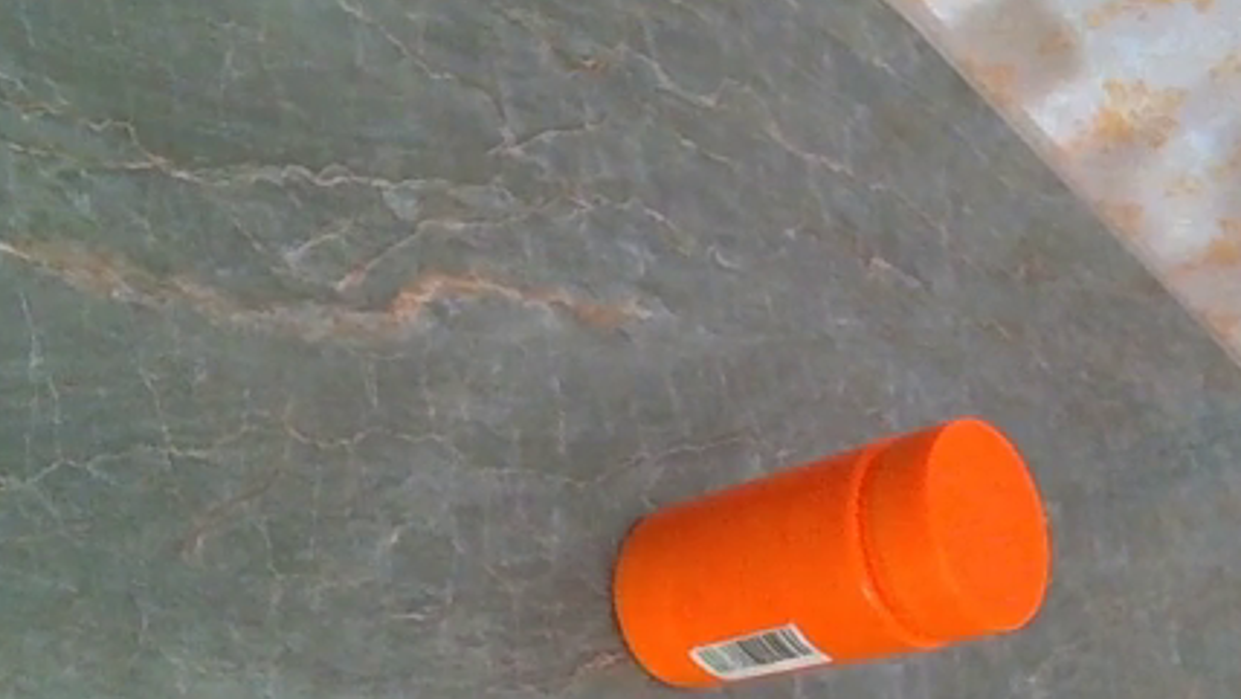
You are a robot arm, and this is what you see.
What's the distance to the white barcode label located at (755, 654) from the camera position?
Looking through the camera, the white barcode label located at (755, 654) is about 29.2 centimetres away.
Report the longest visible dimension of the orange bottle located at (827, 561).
Along its longest axis, the orange bottle located at (827, 561) measures 11.9 centimetres.
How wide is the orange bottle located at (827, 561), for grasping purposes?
The real-world width of the orange bottle located at (827, 561) is close to 4.9 centimetres.
